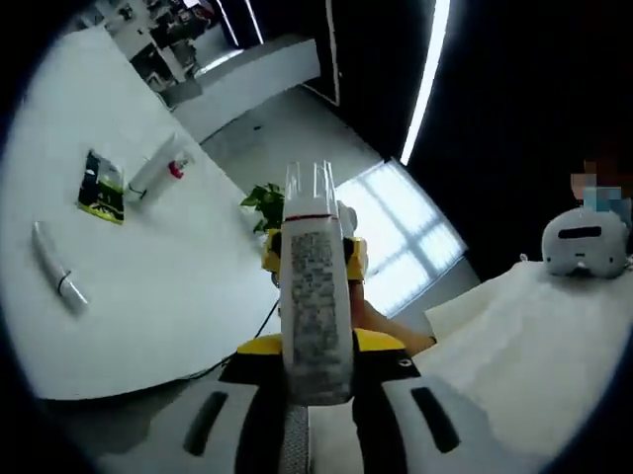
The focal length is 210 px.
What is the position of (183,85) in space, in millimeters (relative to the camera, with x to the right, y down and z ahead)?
(-1393, -1549, 1342)

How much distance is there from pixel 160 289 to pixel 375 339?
1.235ft

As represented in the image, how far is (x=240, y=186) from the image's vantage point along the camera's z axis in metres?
2.85

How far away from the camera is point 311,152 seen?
9.670 feet

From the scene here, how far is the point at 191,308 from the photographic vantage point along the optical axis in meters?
0.34

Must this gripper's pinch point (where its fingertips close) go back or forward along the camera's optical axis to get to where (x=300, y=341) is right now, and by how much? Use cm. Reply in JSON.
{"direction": "back", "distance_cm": 4.8}

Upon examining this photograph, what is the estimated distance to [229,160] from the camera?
2.99 meters

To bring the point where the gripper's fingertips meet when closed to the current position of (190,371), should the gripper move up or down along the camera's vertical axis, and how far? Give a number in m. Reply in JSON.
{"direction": "down", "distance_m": 0.166}

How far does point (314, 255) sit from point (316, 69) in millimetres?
3523

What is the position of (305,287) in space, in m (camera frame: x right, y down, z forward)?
(-0.006, 0.021, 0.086)

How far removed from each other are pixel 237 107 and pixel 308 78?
1174 millimetres

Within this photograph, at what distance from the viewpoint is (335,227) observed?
99 mm

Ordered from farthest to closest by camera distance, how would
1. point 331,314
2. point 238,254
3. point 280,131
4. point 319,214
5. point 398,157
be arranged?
point 280,131
point 398,157
point 238,254
point 319,214
point 331,314

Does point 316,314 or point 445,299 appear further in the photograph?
point 445,299

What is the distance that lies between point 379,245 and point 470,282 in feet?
4.72

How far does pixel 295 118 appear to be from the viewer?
3160 millimetres

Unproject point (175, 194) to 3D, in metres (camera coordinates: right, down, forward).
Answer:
(-0.452, -0.135, 0.528)

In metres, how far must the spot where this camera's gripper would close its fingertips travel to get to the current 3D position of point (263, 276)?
0.84

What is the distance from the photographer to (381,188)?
2.75 metres

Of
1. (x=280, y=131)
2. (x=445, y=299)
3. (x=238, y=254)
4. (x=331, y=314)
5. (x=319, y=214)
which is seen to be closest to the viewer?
(x=331, y=314)

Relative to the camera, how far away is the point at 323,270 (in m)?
0.09

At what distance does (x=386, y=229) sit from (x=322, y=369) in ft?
8.71

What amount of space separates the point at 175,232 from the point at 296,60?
307.0 cm

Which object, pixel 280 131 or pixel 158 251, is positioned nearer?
pixel 158 251

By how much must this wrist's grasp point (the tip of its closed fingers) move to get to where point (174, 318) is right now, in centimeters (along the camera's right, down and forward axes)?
(-25.5, 9.3, 15.7)

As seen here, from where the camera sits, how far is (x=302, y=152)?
2953mm

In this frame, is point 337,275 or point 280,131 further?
point 280,131
